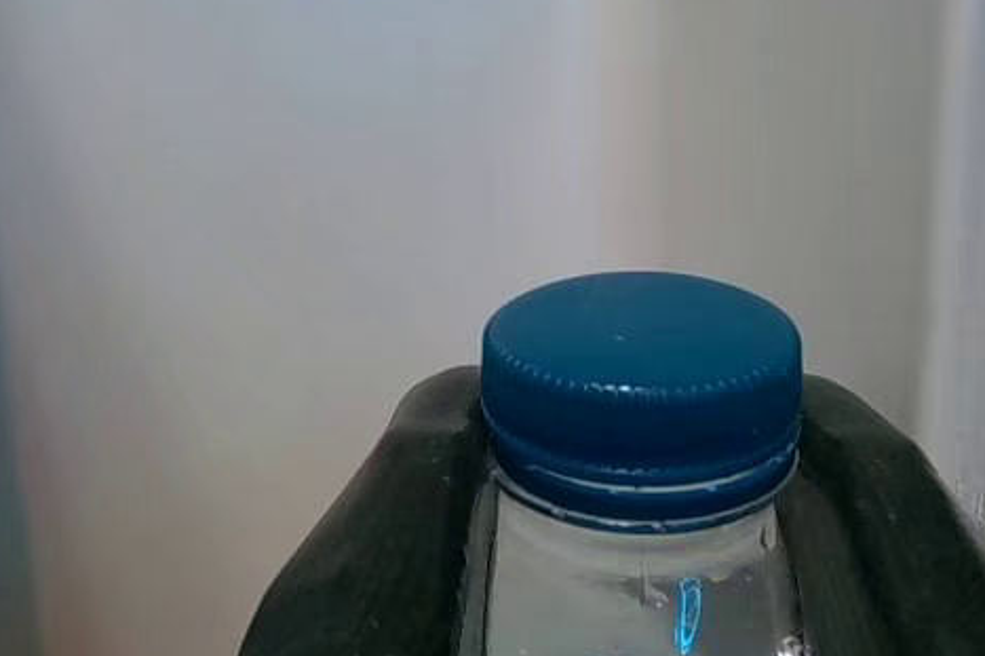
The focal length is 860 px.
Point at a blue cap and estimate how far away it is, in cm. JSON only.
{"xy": [642, 393], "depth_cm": 6.7}
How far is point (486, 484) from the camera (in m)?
0.07
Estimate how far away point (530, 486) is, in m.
0.07
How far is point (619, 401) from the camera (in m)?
0.07
